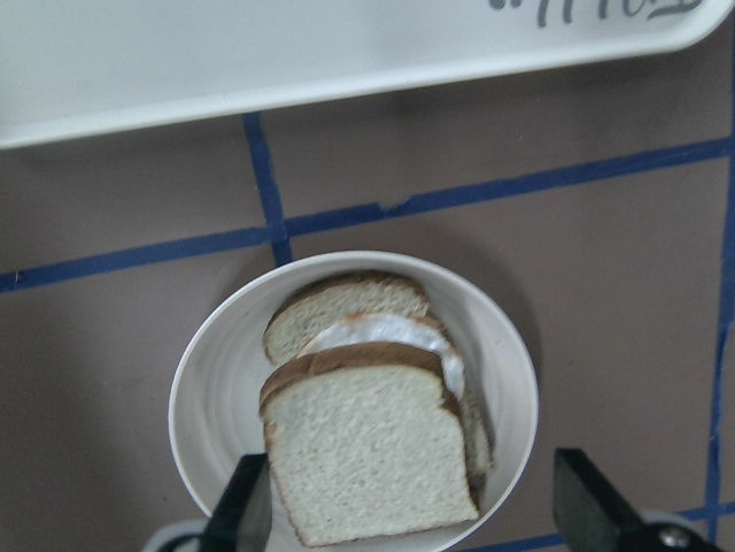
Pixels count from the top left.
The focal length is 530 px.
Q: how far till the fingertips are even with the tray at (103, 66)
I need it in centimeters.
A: 10.2 cm
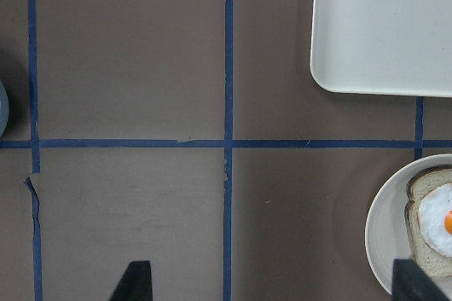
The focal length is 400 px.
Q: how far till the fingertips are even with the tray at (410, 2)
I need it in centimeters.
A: 34.9 cm
